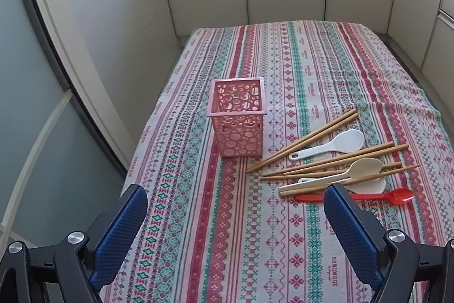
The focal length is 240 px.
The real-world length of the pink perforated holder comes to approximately 12 cm.
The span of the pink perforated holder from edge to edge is 7 cm.
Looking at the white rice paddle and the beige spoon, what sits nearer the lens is the beige spoon.
